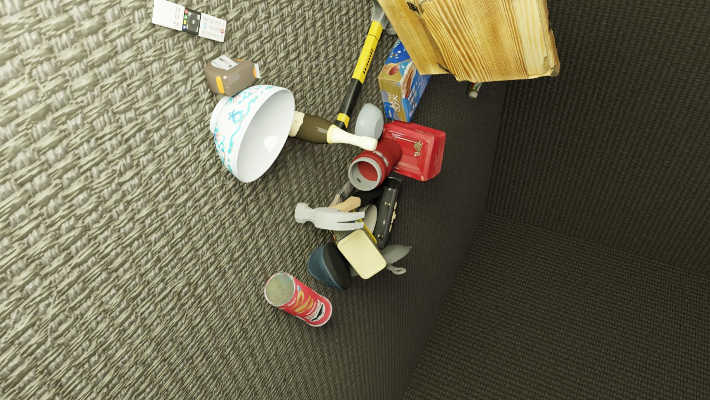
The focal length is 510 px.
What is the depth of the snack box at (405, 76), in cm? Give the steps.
Edge pixels: (398, 38), (409, 121)
Physical size across the line of sight: about 21.4 cm
Apparent size = sqrt((409 - 398)^2 + (121 - 38)^2) = 84 px
Depth = focal length * physical size / apparent size = 510 * 21.4 / 84 = 129.9 cm
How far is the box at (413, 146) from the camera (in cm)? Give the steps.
Edge pixels: (382, 136), (446, 136)
Physical size across the line of sight: about 16.8 cm
Apparent size = 446 - 382 = 64 px
Depth = focal length * physical size / apparent size = 510 * 16.8 / 64 = 133.9 cm
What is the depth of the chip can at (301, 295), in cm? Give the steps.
Edge pixels: (266, 282), (331, 316)
Physical size across the line of sight: about 15.5 cm
Apparent size = sqrt((331 - 266)^2 + (316 - 282)^2) = 73 px
Depth = focal length * physical size / apparent size = 510 * 15.5 / 73 = 108.3 cm
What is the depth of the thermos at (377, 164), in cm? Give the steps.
Edge pixels: (353, 185), (396, 142)
Physical size across the line of sight: about 14.8 cm
Apparent size = sqrt((396 - 353)^2 + (185 - 142)^2) = 61 px
Depth = focal length * physical size / apparent size = 510 * 14.8 / 61 = 123.7 cm
